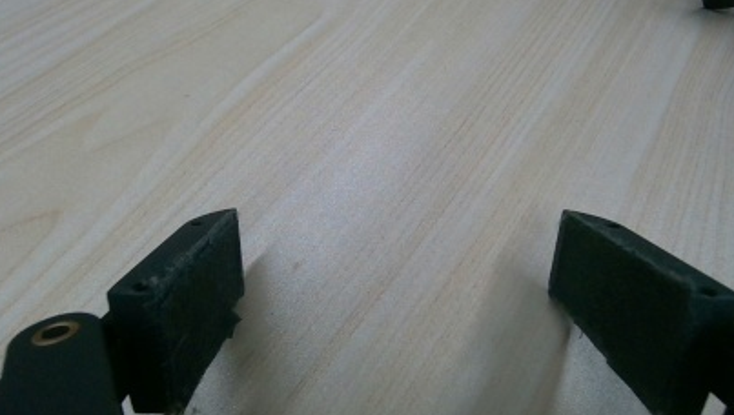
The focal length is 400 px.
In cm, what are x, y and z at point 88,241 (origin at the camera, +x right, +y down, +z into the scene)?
(-7.8, 0.9, 10.8)

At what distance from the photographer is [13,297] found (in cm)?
10.0

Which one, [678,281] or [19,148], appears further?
[19,148]

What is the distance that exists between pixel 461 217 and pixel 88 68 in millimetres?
140

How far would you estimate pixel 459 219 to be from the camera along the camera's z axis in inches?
4.48

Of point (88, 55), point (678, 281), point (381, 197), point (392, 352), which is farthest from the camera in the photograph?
point (88, 55)

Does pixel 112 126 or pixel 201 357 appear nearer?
pixel 201 357

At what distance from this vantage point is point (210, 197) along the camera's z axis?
0.115 m

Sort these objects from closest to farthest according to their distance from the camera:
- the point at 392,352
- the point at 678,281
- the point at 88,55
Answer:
1. the point at 678,281
2. the point at 392,352
3. the point at 88,55

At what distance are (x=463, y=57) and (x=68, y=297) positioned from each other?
0.145 meters

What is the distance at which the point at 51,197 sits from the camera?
11.4cm

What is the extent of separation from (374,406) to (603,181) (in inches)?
3.72

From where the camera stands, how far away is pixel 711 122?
0.439ft

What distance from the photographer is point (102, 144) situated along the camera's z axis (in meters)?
0.123

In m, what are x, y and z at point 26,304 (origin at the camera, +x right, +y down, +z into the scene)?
(-0.087, 0.025, 0.099)

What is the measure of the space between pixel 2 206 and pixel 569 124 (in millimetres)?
177

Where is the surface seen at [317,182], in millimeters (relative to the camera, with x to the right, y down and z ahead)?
(-15, -7, 118)

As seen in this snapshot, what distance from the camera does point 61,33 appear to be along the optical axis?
14.7 cm

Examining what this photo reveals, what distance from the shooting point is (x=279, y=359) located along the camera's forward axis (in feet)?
0.309

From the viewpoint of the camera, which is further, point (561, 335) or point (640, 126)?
point (640, 126)

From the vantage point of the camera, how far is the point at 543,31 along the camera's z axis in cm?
15.4

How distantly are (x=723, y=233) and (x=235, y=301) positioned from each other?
136 mm

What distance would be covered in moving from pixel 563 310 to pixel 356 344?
0.177 feet
